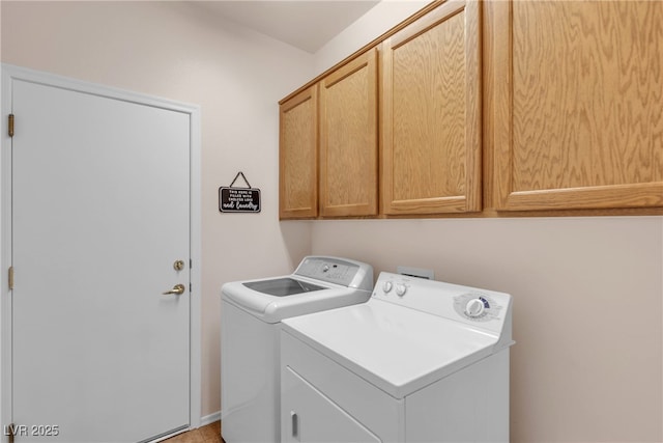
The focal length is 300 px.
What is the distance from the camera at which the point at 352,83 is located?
5.25 ft

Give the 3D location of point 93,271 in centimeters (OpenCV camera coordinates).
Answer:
(-129, 27, 166)

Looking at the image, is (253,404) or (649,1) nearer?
(649,1)

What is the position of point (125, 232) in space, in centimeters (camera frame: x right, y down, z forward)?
(-118, 7, 175)

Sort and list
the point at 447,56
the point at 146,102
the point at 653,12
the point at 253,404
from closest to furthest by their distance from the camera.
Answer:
the point at 653,12 → the point at 447,56 → the point at 253,404 → the point at 146,102

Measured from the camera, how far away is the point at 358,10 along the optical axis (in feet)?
6.54

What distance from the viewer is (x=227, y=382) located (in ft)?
5.61

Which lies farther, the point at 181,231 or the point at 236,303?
the point at 181,231

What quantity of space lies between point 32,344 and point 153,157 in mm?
1125

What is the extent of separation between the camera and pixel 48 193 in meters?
1.54

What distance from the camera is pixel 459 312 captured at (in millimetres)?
1206

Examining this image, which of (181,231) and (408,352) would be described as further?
(181,231)

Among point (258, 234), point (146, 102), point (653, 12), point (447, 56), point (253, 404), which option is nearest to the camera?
point (653, 12)

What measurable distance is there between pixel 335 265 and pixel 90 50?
1807mm

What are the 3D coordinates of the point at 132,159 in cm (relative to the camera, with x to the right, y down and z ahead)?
(-115, -36, 176)

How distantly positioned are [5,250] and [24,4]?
1.19 metres

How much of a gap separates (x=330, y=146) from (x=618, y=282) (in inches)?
53.9

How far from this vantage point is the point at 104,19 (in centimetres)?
168

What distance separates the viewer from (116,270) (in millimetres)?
1721

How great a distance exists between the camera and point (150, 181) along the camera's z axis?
1.82 meters

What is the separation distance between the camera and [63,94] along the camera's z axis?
1.57 m

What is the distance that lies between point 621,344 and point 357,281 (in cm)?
107

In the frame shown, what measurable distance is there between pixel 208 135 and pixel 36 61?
85 cm
